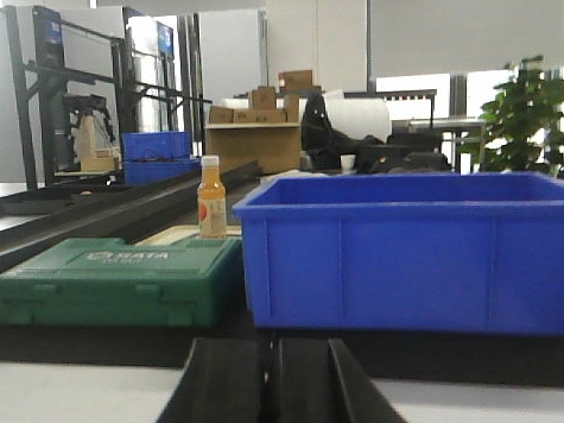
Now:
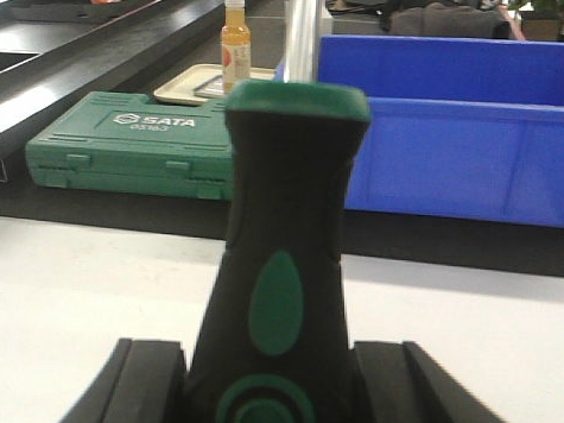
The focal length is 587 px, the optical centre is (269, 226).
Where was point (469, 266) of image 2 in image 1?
[461, 379]
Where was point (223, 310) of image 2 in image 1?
moved
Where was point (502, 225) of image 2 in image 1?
[489, 335]
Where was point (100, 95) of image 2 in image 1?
[75, 241]
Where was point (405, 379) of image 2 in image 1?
on the gripper
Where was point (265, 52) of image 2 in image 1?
hidden
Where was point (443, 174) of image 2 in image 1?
[419, 282]
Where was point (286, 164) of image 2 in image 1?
moved
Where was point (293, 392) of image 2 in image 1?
moved
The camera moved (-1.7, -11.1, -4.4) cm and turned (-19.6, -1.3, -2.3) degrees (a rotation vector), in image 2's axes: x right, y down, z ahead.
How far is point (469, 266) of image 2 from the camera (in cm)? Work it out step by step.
Same point in image 1: (461, 379)
Lens distortion: small
Without the rotation = (461, 379) rotated by (19.6, 1.3, 2.3) degrees = (468, 183)
Shift in y = 183 − 266 = -83 px
Pixels from centre = 183 − 226 = -43 px
Depth = (focal length × move down − pixels from centre × move ahead) / shift = (587 × (-11.1) − (-43) × (-4.4)) / (-83) = (-6515.7 − 189.2) / (-83) = -6704.9 / (-83) = 80.8 cm
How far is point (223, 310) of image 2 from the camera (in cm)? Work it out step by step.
Same point in image 1: it moved, so can't triangulate
Depth by eye ≈ 9.9 cm
